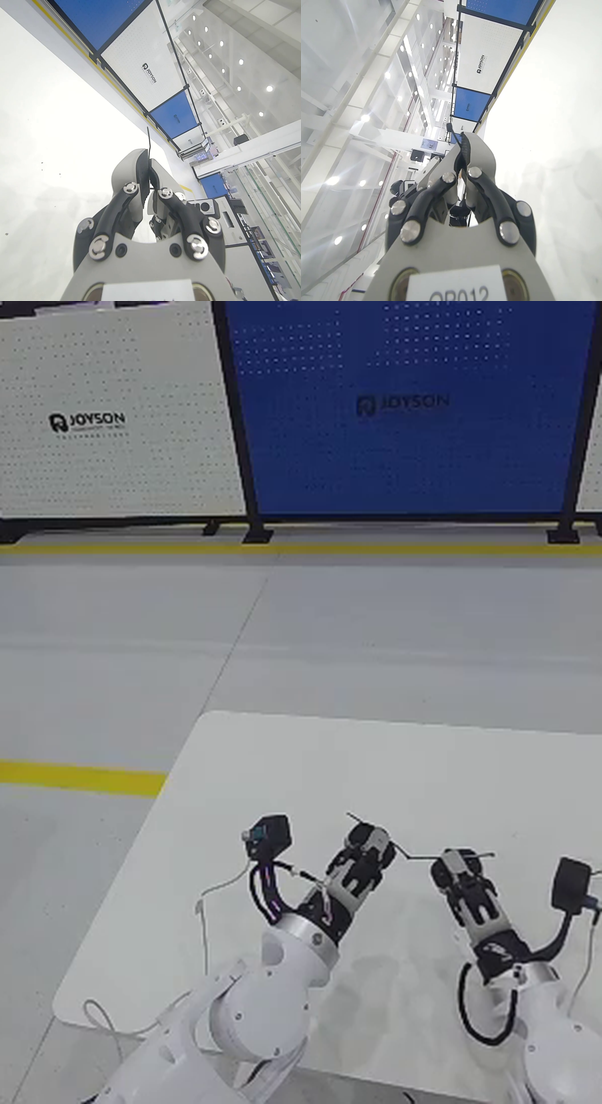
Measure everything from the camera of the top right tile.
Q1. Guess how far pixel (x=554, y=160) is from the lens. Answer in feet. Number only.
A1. 0.5

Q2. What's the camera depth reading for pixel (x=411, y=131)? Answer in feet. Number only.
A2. 23.2

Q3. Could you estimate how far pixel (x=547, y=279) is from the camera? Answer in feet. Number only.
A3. 0.5

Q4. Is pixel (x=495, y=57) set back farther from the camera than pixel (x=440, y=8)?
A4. no

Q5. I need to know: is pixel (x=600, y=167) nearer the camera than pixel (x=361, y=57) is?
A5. yes

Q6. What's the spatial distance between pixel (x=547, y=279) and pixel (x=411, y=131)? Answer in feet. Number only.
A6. 24.1

